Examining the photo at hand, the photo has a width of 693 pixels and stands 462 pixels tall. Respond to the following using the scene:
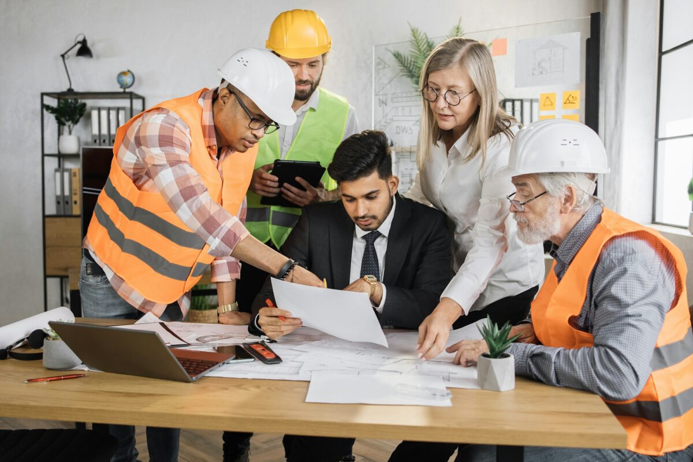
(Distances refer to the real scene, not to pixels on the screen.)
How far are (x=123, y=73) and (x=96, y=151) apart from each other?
6.45 ft

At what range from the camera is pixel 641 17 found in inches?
164

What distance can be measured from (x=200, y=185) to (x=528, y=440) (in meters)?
1.06

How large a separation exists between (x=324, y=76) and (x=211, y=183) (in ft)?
11.1

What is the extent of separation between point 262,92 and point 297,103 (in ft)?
2.01

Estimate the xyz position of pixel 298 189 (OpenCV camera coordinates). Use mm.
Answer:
(-183, -156, 2293)

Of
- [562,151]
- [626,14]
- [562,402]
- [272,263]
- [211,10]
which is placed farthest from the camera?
[211,10]

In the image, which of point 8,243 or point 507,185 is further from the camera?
point 8,243

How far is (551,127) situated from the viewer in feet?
4.74

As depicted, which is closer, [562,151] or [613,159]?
[562,151]

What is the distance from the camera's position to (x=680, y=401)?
1264 millimetres

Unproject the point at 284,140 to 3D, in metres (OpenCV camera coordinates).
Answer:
(-0.25, -0.37, 2.46)

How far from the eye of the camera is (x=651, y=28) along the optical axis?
414cm

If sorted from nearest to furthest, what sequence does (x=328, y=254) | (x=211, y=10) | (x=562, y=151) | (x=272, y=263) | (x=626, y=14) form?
1. (x=562, y=151)
2. (x=272, y=263)
3. (x=328, y=254)
4. (x=626, y=14)
5. (x=211, y=10)

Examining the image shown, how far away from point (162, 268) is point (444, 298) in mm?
886

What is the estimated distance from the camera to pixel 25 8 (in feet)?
17.2

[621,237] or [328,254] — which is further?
[328,254]

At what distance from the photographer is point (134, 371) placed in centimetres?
135

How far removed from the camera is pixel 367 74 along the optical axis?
4.99m

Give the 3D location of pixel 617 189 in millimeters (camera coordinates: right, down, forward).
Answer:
(1908, -291, 4258)

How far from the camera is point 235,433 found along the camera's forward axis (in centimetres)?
236

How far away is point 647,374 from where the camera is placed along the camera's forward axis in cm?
121

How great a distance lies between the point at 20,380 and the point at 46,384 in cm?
8
